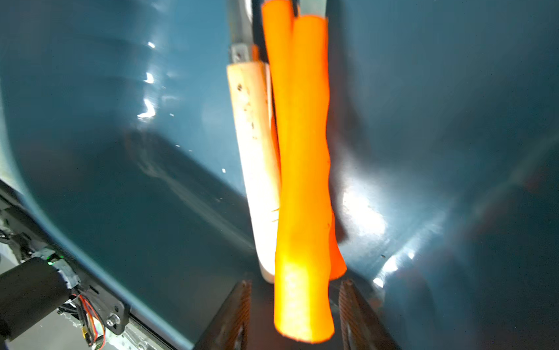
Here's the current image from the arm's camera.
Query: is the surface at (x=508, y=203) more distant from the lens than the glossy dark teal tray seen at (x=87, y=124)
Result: No.
